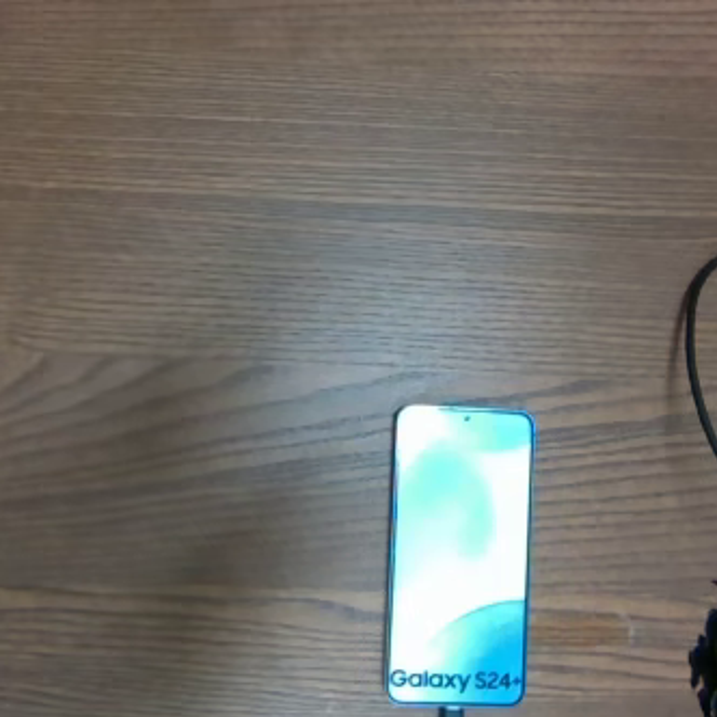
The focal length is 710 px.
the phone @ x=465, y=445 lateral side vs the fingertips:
Right.
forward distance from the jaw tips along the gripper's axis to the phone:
0.25m.
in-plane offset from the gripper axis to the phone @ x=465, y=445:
Right: 0.08m, then down: 0.12m.
